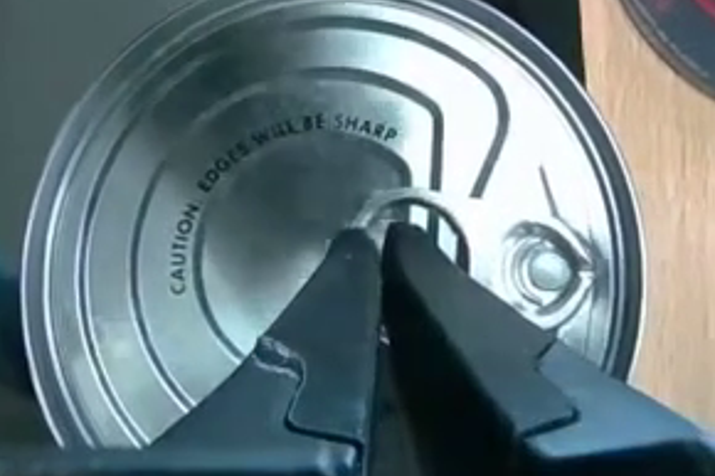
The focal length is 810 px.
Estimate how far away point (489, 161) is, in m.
0.107
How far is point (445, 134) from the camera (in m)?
0.107
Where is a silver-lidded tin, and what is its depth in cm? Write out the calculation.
Pixel: (339, 85)
Opposite edges: (28, 235), (616, 148)
Size in pixels = √((616 - 28)² + (235 - 148)²) = 594 px
True size ≈ 7.7 cm
Depth = focal length · true size / size in pixels = 810 · 7.7 / 594 = 10.5 cm
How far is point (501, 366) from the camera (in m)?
0.070
